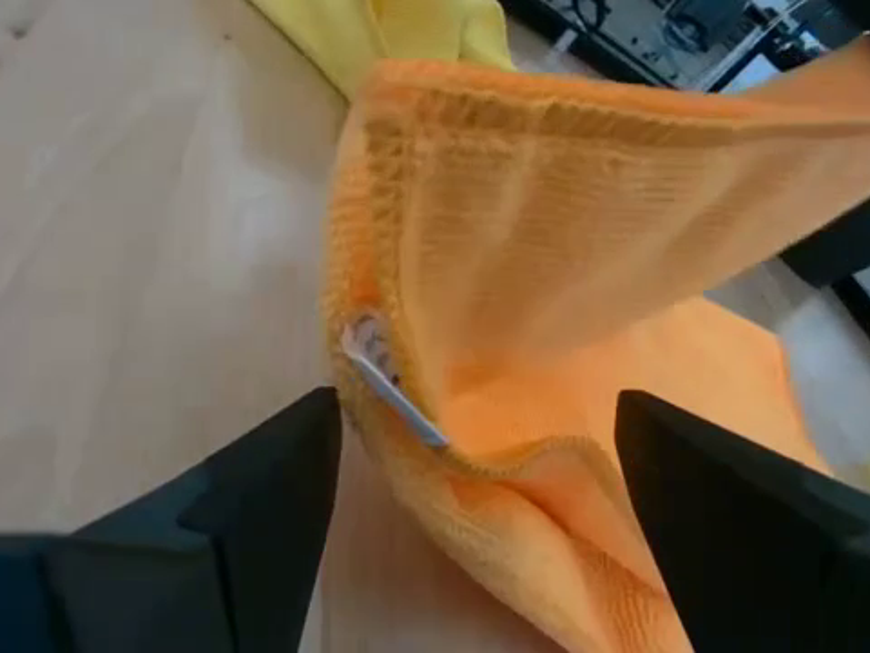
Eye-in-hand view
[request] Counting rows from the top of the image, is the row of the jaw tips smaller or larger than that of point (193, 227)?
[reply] The row number is larger for the jaw tips.
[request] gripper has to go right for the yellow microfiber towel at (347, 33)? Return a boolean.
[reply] false
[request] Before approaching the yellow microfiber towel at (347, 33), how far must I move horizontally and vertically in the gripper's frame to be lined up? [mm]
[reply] Go 35 mm left and 80 mm up.
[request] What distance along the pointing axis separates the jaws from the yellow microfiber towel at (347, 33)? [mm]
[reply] Close to 140 mm.
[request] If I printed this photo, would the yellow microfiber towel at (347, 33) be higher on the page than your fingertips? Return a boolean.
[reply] True.
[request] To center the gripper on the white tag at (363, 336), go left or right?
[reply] Left, no doubt.
